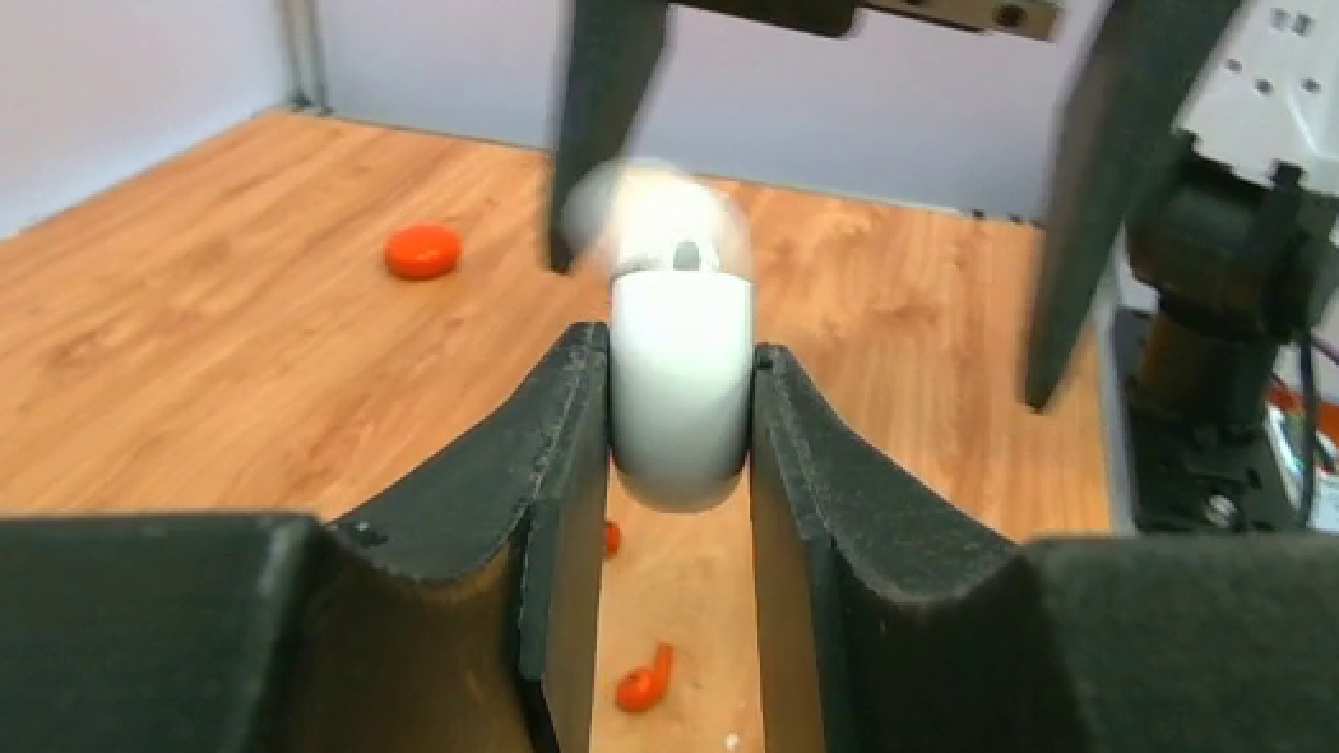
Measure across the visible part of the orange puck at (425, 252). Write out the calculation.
True size ~ 4.8 cm
Opposite edges: (383, 252), (460, 252)
Apparent size = 460 - 383 = 77 px
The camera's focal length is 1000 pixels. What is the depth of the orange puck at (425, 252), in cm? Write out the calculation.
Depth = focal length * true size / apparent size = 1000 * 4.8 / 77 = 62.3 cm
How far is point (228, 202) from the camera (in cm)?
73.6
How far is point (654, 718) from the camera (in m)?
0.362
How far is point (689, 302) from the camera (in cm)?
13.1
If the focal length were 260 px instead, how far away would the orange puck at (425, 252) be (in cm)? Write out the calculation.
Depth = focal length * true size / apparent size = 260 * 4.8 / 77 = 16.2 cm
